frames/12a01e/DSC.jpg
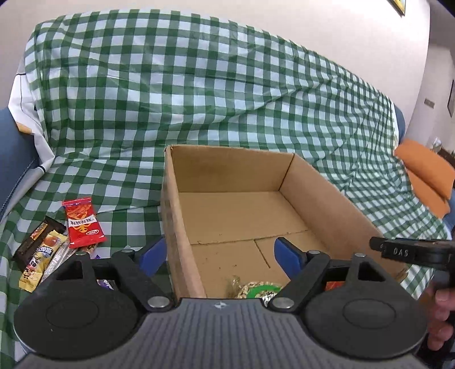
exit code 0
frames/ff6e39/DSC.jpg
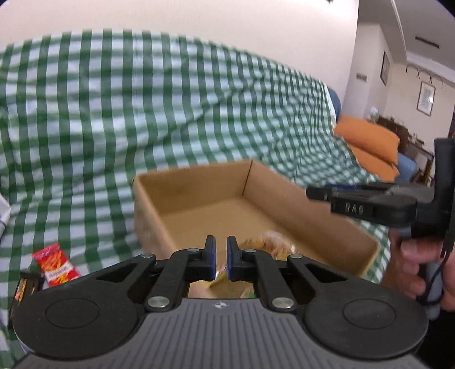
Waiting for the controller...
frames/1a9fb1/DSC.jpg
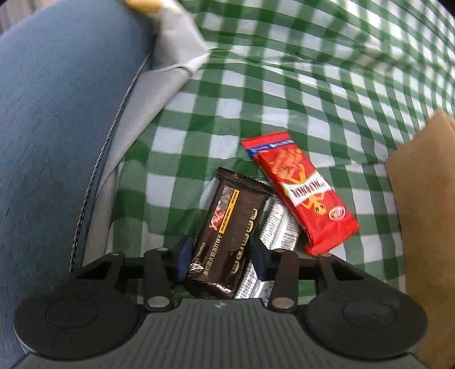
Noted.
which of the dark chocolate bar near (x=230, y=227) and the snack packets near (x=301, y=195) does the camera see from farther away snack packets
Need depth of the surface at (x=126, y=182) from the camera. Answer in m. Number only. 0.171
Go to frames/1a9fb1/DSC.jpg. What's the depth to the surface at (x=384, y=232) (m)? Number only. 0.203
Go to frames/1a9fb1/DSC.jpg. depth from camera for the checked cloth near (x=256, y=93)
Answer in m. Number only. 0.262
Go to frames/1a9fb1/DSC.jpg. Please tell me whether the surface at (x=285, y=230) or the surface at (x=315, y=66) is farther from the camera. surface at (x=315, y=66)
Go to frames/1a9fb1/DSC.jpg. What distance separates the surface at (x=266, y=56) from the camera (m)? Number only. 0.308
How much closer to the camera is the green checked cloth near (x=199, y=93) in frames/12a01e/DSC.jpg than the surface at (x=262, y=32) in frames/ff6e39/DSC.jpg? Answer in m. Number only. 0.235
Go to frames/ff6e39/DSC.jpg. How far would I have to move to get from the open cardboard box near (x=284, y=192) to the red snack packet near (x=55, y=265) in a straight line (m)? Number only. 0.468
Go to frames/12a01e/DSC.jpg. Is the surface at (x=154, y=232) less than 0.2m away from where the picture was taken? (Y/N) N
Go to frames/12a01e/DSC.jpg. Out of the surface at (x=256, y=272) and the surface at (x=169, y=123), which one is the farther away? surface at (x=169, y=123)
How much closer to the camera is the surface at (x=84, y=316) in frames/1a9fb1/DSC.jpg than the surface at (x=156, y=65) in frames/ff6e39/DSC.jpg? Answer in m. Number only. 0.471
